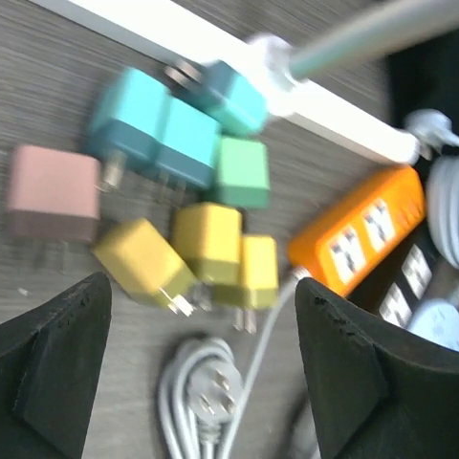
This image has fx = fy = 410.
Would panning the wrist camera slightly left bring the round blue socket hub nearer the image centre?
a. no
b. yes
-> a
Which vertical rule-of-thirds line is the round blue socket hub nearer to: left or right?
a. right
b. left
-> a
